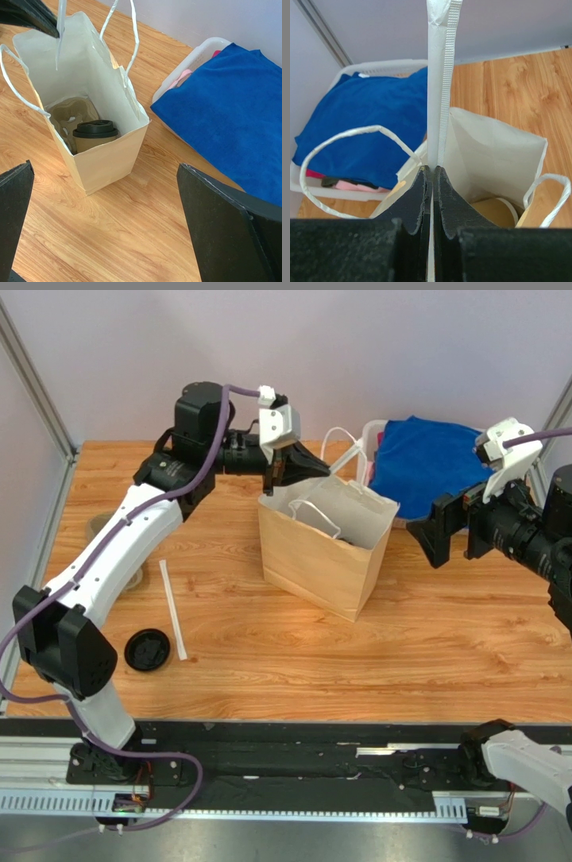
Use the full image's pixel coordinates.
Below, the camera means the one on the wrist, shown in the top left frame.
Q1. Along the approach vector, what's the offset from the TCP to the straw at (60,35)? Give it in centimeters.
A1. 17.7 cm from the fingertips.

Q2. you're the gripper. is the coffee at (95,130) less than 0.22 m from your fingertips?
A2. No.

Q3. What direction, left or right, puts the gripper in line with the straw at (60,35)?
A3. Left.

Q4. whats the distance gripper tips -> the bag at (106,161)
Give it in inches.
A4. The fingertips are 9.1 in from the bag at (106,161).

